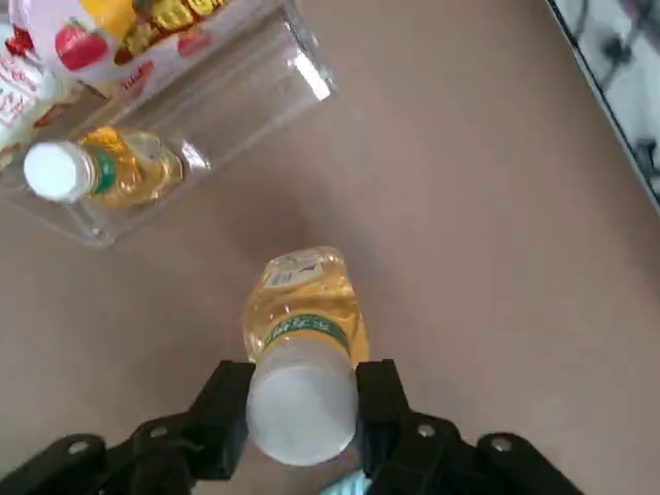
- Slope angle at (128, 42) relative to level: 89°
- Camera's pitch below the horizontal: 79°
